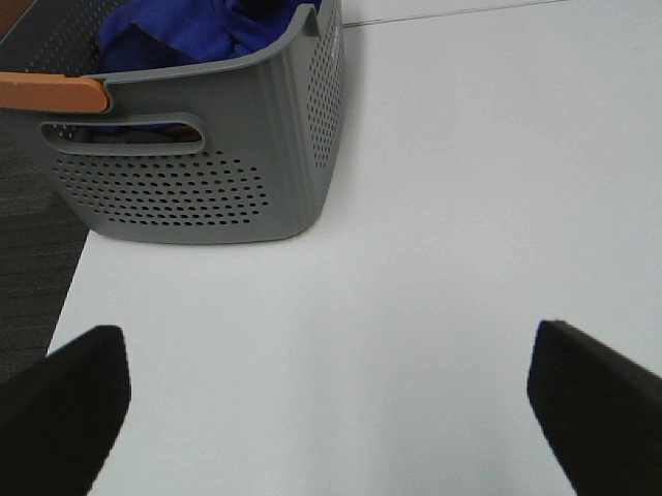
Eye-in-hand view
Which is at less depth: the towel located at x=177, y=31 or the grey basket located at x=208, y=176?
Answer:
the grey basket
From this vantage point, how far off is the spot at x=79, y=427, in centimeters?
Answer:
9.8 centimeters
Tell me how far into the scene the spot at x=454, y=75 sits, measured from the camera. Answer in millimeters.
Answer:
588 millimeters
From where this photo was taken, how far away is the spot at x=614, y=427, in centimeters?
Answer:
9.1 centimeters
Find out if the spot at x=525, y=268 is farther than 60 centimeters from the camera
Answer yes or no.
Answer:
no
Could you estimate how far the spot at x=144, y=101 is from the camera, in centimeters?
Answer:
32.8 centimeters
